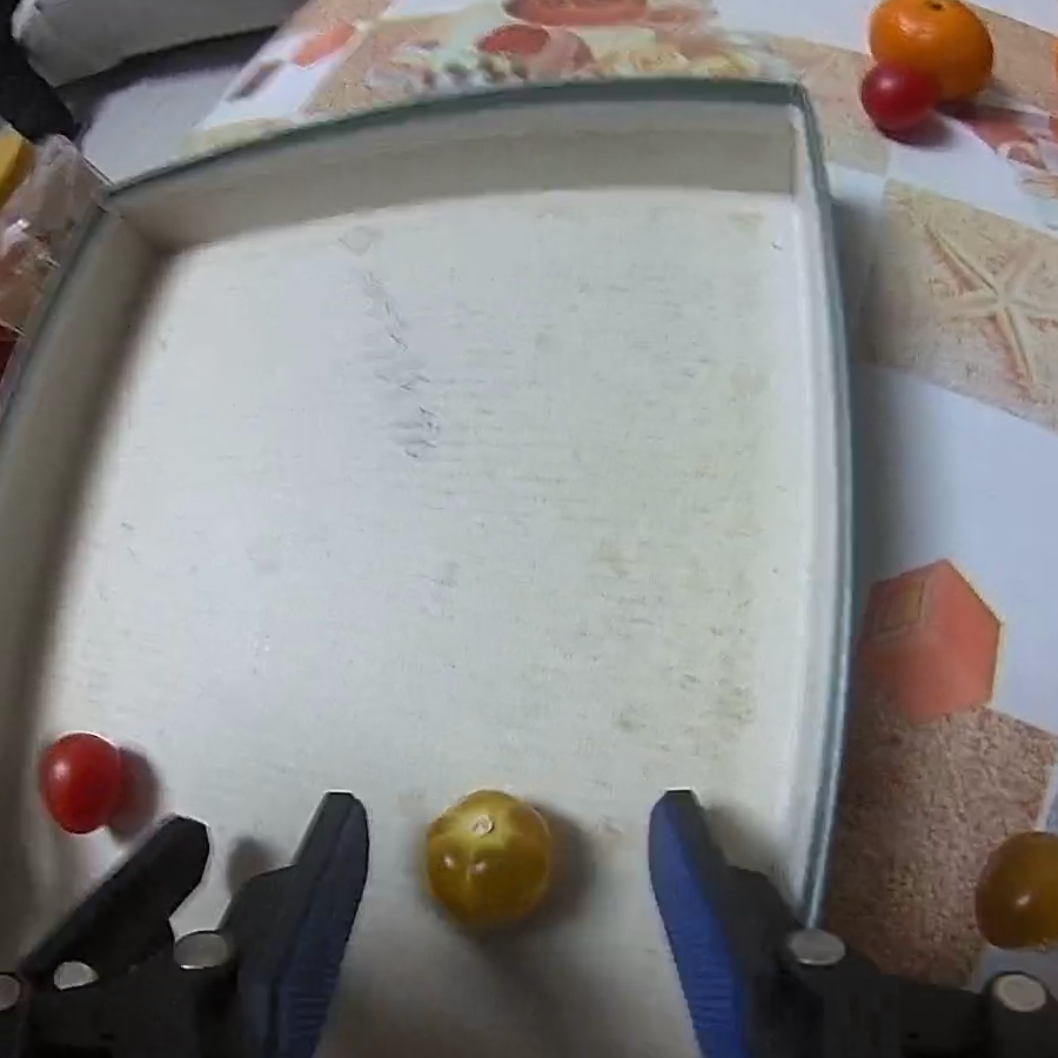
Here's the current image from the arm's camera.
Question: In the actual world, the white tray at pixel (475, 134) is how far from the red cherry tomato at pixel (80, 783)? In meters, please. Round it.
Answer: 0.19 m

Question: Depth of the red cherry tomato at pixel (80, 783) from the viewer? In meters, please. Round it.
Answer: 0.15 m

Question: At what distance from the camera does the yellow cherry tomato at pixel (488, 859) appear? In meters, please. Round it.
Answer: 0.12 m

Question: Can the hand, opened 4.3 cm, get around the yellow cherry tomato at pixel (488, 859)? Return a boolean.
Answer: true

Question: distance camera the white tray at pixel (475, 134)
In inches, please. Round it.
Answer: 6 in

